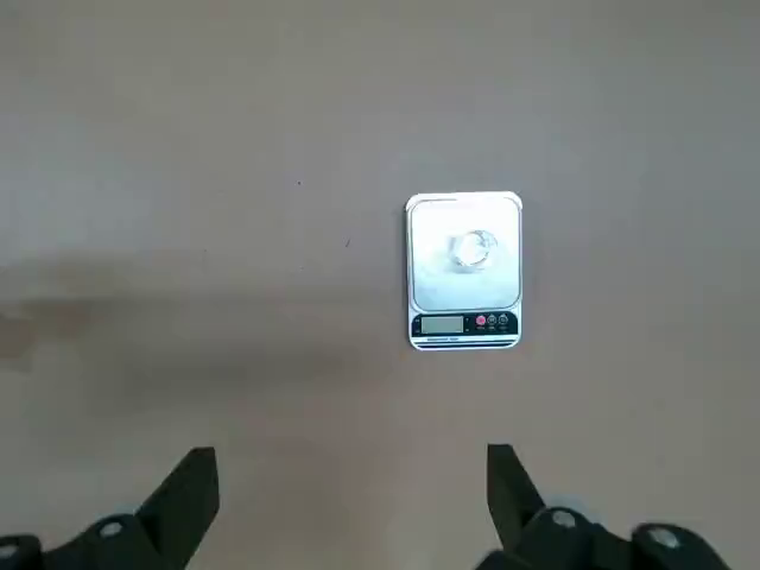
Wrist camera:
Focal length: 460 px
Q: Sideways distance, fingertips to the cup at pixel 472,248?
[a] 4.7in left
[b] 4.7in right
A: [b]
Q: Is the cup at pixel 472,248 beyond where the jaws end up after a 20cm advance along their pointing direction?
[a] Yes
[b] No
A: [a]
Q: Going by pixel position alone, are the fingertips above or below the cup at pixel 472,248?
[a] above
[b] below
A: [b]
